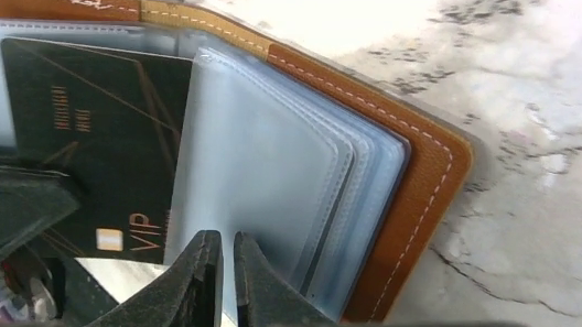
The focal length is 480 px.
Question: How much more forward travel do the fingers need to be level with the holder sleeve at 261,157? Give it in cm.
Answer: roughly 1.0 cm

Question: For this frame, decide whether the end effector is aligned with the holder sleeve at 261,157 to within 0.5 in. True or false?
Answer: false

